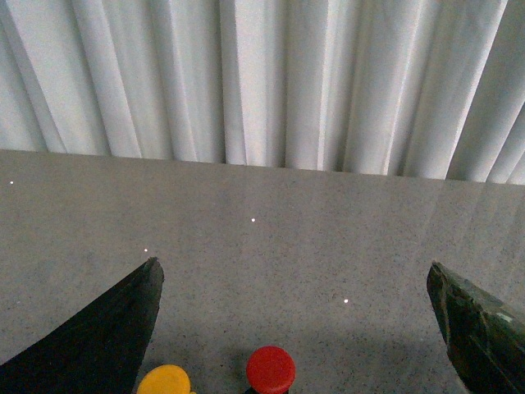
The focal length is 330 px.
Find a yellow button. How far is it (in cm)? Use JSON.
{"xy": [166, 379], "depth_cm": 23.7}
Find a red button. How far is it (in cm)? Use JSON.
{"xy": [271, 368], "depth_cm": 24.4}
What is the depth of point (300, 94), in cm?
61.6
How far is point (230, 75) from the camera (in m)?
0.60
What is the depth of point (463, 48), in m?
0.54
